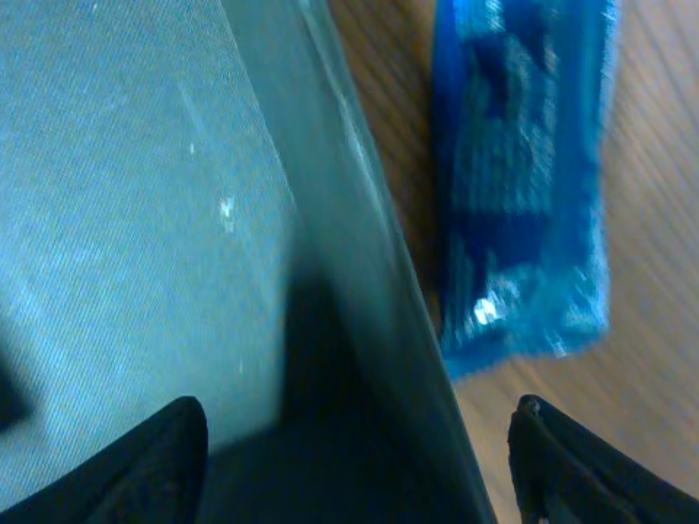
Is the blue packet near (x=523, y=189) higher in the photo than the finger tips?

Yes.

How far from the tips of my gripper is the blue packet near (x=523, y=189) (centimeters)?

Around 7 centimeters to the blue packet near (x=523, y=189).

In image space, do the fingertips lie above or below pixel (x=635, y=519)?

In the 2D image, the fingertips are above pixel (x=635, y=519).

